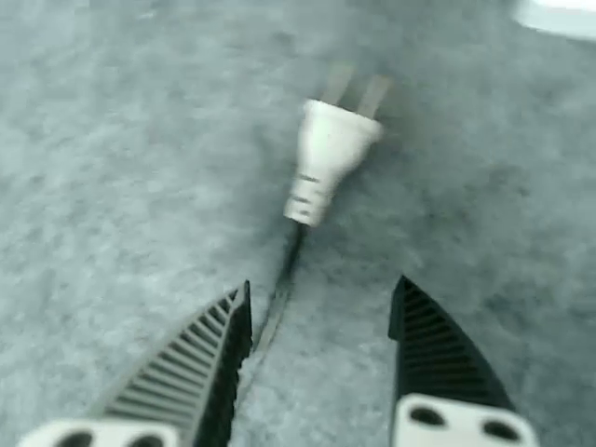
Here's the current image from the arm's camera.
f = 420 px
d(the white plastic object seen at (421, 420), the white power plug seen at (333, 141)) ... 8.5cm
